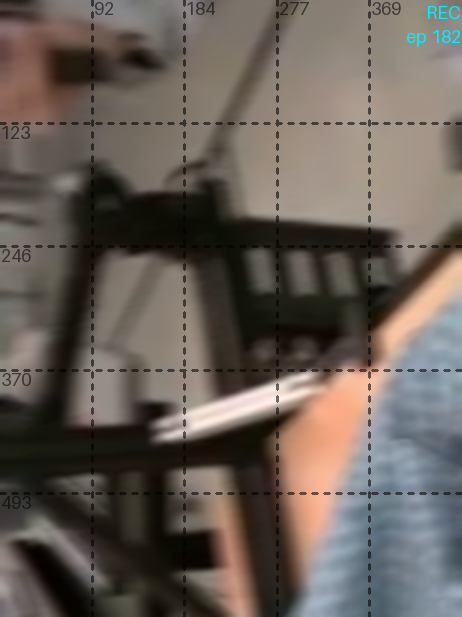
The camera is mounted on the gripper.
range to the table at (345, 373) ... 74 cm
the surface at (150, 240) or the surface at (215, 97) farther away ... The surface at (215, 97)
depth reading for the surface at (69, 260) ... 94 cm
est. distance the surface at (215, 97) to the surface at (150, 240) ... 268 cm
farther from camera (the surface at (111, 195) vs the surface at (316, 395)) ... The surface at (111, 195)
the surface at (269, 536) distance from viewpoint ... 83 cm
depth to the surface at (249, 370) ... 90 cm
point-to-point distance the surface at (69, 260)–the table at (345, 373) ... 34 cm
